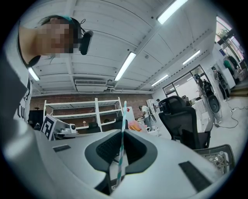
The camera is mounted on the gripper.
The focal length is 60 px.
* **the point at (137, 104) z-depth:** 3.93 metres
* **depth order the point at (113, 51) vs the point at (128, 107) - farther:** The point at (128, 107)
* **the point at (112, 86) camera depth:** 2.97 metres
